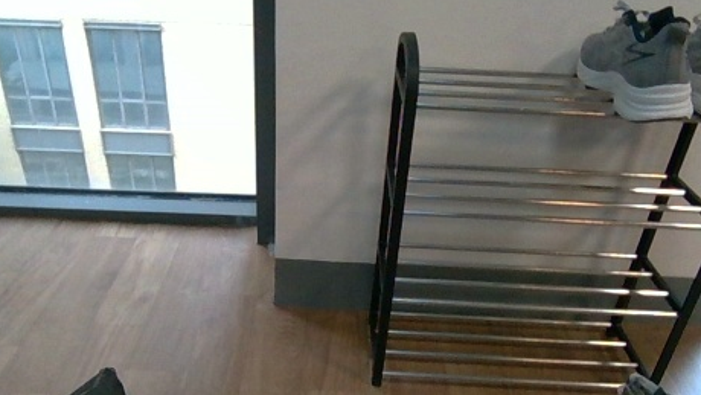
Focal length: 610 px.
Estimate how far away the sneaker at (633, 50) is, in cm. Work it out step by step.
Real size ~ 12.5 cm
Opposite edges: (632, 10), (636, 119)
Size in the image = sqrt((636 - 632)**2 + (119 - 10)**2) = 109 px
Distance = focal length * real size / size in the image = 610 * 12.5 / 109 = 70.0 cm
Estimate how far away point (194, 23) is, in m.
1.32
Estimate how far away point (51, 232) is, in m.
1.34
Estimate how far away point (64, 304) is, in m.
1.11
